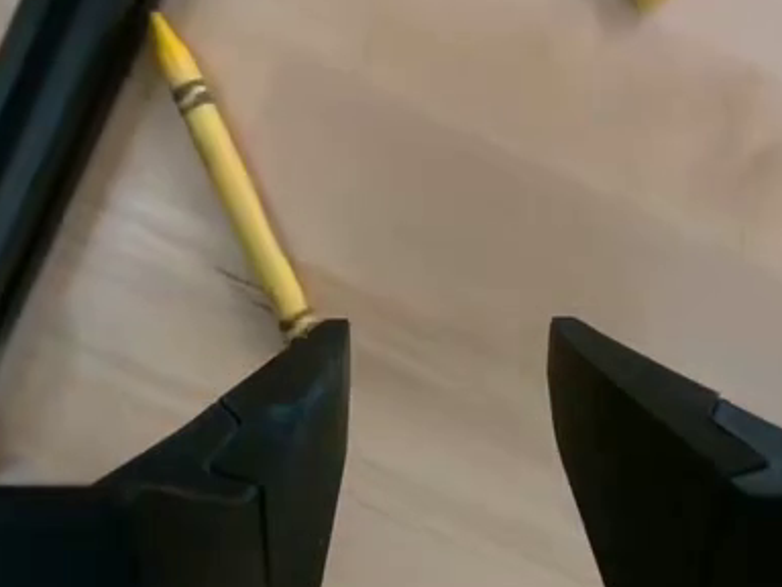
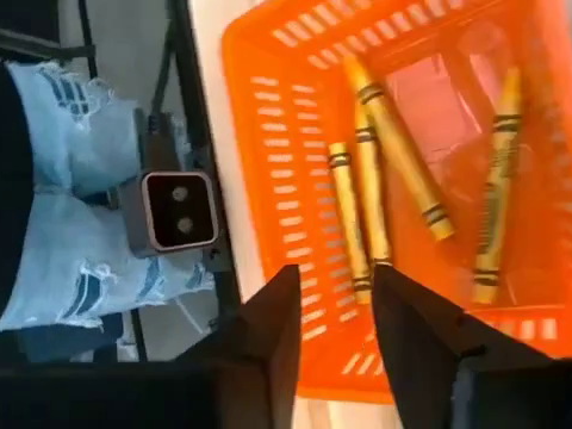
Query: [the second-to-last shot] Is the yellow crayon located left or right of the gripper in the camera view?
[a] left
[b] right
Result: [a] left
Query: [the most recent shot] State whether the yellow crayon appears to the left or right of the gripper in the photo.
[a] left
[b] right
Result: [b] right
